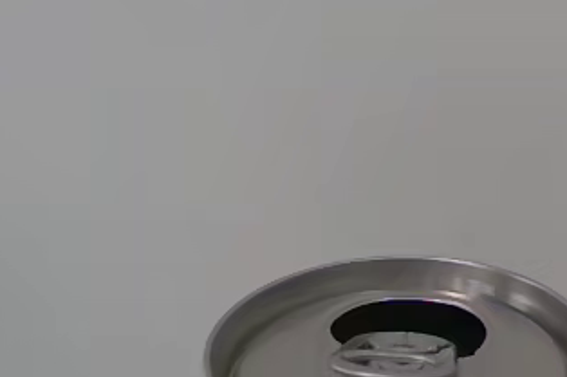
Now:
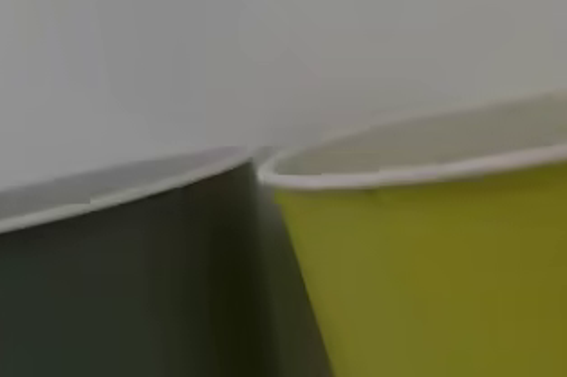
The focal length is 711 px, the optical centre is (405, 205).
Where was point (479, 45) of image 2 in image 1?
out of view
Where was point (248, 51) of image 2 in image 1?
out of view
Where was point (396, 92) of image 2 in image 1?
out of view
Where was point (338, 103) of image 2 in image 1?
out of view
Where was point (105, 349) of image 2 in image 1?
out of view
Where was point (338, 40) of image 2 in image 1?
out of view
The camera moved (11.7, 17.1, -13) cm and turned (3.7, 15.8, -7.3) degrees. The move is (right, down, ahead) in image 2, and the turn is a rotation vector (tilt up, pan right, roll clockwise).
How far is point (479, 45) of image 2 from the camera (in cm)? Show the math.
Match in image 1: out of view, so can't triangulate
Depth by eye ≈ 37.7 cm
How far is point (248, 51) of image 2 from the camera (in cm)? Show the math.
Match in image 1: out of view, so can't triangulate
Depth by eye ≈ 41.0 cm
